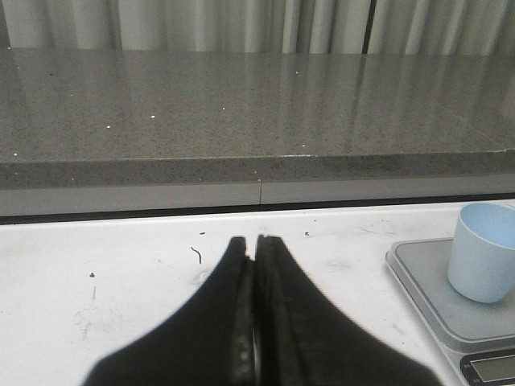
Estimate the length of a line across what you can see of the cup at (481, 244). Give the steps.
Actual span ≈ 10.0 cm
Edge pixels: (481, 203), (481, 301)
Apparent span = 301 − 203 = 98 px
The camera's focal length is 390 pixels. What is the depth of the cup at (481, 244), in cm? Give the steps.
Distance = focal length × actual span / apparent span = 390 × 10.0 / 98 = 39.8 cm
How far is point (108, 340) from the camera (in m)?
0.396
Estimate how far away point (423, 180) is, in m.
0.619
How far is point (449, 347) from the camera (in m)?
0.376
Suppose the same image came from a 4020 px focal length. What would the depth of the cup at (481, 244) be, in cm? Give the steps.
Distance = focal length × actual span / apparent span = 4020 × 10.0 / 98 = 410.2 cm
